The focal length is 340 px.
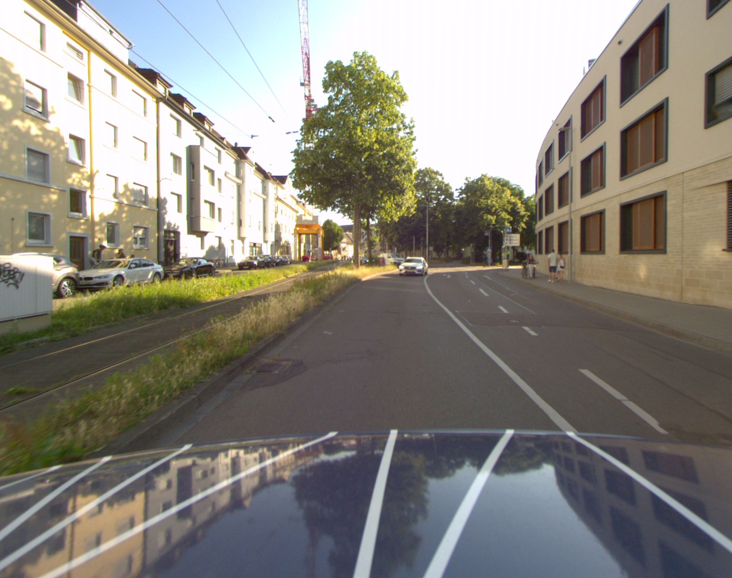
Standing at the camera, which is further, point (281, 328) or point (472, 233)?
point (472, 233)

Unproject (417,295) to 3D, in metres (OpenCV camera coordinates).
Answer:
(2.59, 0.30, 16.65)

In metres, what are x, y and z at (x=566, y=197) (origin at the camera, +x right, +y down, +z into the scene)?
(12.69, -5.74, 20.13)

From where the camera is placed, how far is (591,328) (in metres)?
9.59

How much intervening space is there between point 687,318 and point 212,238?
36788mm

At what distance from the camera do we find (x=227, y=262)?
4039 cm

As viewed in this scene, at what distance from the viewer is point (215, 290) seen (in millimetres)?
13293

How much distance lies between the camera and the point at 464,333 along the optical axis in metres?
8.58

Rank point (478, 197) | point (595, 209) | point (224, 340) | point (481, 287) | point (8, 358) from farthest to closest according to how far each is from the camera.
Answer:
1. point (478, 197)
2. point (481, 287)
3. point (595, 209)
4. point (8, 358)
5. point (224, 340)

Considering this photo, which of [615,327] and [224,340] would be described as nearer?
[224,340]

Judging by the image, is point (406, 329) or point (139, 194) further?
point (139, 194)

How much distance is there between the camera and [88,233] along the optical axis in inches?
806

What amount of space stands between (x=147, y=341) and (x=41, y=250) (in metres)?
15.2

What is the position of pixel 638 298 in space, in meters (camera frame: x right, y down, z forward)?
(10.02, 0.35, 11.77)

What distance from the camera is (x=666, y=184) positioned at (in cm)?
995

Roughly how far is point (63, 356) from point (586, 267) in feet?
63.4

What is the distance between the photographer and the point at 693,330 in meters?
8.27

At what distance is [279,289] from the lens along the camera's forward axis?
58.0 ft

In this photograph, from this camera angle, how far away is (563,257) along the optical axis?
823 inches

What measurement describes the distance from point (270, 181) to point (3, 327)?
52273 millimetres

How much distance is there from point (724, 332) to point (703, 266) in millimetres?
1894

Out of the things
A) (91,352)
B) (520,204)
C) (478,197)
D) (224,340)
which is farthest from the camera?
(520,204)

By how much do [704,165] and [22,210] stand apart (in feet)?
84.9
